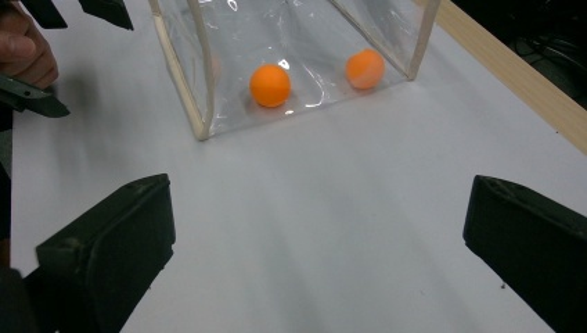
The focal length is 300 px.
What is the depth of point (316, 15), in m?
0.393
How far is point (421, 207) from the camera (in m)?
0.256
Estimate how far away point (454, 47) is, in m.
0.380
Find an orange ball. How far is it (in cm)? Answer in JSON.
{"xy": [270, 86], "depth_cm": 28.6}
